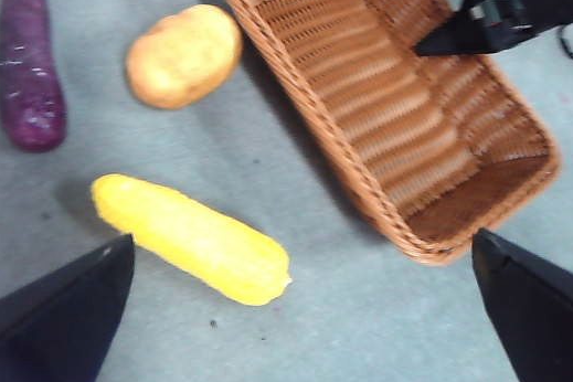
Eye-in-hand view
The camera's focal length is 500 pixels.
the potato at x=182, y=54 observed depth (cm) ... 34.7
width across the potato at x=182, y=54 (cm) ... 6.2
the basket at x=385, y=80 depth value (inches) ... 18.6
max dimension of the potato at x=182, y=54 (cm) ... 9.4
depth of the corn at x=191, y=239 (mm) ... 307
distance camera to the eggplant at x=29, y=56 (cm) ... 32.5
